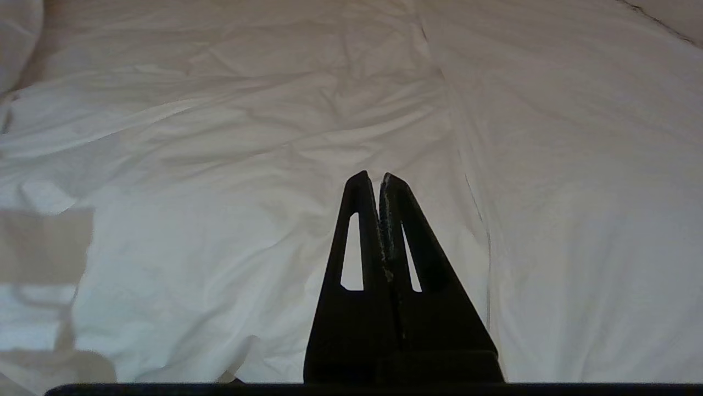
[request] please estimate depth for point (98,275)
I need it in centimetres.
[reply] 36.4 centimeters.
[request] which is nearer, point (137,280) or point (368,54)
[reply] Point (137,280).
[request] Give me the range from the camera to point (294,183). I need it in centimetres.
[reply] 40.8 centimeters.
